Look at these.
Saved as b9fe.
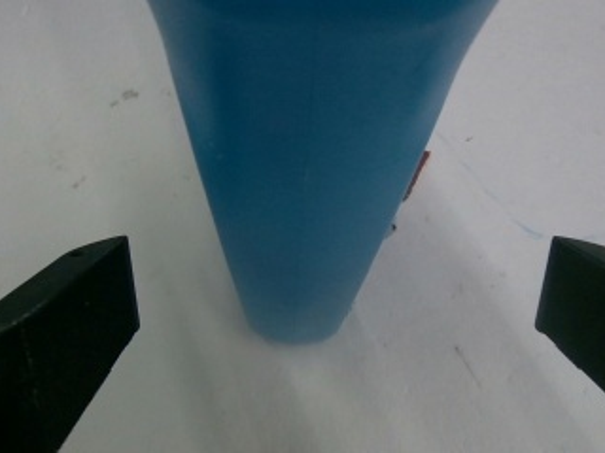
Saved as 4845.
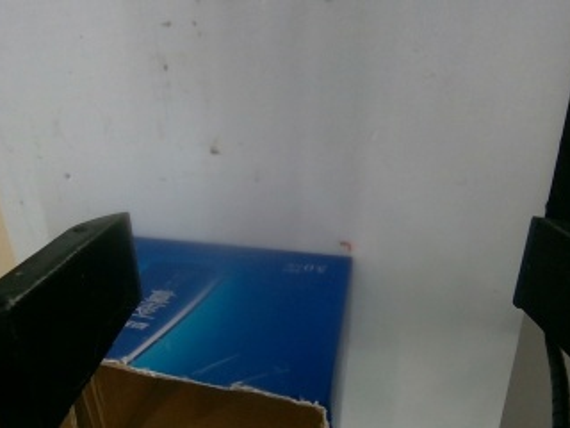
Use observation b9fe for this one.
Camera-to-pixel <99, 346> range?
8.0cm

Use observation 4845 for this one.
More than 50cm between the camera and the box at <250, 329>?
no

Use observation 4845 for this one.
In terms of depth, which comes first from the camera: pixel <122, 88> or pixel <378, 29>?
pixel <378, 29>

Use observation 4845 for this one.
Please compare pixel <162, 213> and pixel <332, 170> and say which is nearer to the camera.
pixel <332, 170>

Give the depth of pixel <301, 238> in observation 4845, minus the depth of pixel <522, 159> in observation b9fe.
11.6cm

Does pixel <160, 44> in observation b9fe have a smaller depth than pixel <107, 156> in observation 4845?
yes

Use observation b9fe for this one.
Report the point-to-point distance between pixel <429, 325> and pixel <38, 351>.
14.9cm

